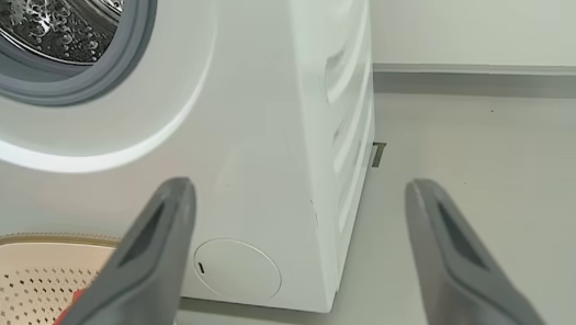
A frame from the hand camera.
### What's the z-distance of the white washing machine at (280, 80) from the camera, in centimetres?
Approximately 50.1 centimetres.

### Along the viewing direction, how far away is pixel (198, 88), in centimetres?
Approximately 52.9 centimetres.

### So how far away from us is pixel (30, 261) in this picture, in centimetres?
Approximately 67.8 centimetres.

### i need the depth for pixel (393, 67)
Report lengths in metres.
Approximately 1.161 metres.

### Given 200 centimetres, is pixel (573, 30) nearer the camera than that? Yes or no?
Yes.

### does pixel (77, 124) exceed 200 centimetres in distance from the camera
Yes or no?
No.

